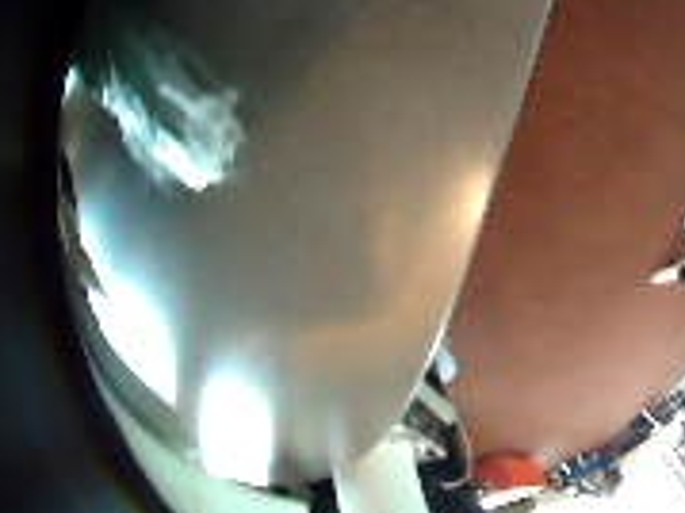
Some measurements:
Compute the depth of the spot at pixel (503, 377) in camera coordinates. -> 61.6 inches
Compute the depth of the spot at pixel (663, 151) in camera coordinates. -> 22.8 inches
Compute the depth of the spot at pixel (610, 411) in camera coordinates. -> 84.9 inches
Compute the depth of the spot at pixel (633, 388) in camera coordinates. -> 74.4 inches
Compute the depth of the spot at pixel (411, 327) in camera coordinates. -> 3.6 inches
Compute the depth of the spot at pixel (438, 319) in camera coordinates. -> 3.4 inches
